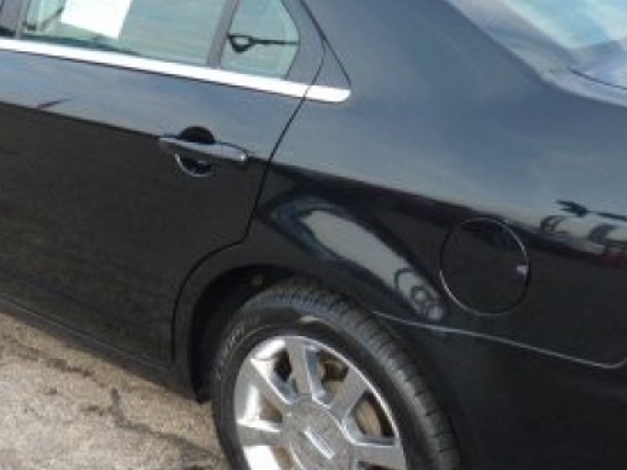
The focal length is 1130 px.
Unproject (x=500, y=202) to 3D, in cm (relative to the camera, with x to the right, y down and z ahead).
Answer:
(34, -6, 205)

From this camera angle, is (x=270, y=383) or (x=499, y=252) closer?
(x=499, y=252)

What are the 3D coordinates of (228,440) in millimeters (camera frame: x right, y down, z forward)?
(-199, 485, 2748)

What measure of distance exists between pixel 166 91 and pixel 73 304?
2.36 ft

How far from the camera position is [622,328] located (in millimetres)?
1980

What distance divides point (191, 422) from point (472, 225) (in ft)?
4.71

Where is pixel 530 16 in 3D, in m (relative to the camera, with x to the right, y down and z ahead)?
(0.45, -0.46, 2.32)

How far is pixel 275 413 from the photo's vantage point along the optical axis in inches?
104

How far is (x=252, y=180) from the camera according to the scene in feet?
7.94

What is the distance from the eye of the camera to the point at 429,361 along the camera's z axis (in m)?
2.21

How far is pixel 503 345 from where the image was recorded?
6.88 feet

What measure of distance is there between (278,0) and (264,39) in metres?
0.09

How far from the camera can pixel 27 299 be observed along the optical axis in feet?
10.5

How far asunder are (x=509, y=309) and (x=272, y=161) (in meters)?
0.61

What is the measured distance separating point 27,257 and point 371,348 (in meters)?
1.22

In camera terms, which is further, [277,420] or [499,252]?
[277,420]

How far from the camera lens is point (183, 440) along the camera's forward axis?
3.18m

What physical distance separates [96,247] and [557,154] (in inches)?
51.9

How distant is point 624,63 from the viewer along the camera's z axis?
2.21 m

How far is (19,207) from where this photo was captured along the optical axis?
3.06m
